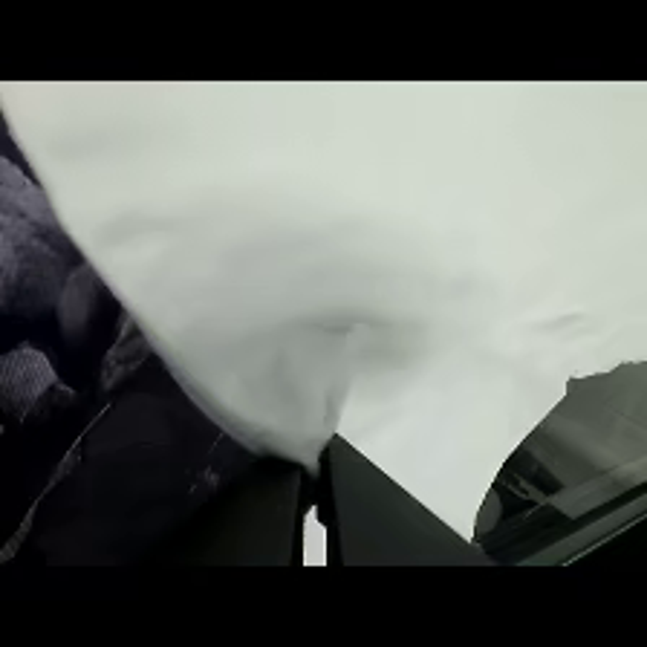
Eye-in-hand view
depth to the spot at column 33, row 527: 7.7 inches.
